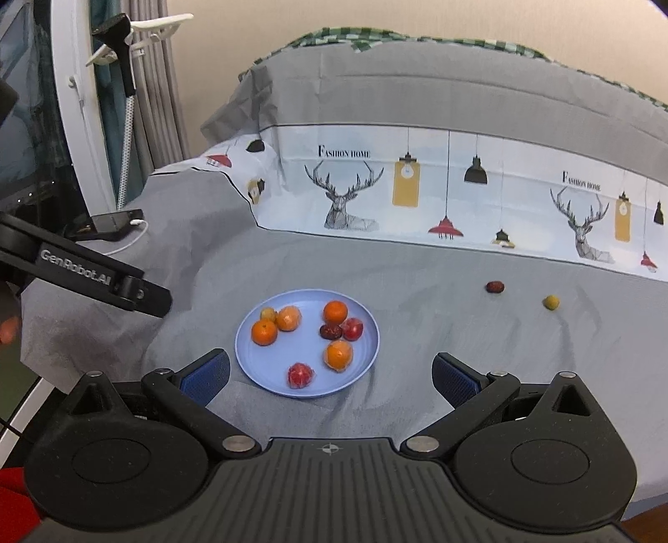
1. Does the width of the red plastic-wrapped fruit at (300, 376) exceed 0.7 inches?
Yes
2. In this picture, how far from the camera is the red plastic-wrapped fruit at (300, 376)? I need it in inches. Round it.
14 inches
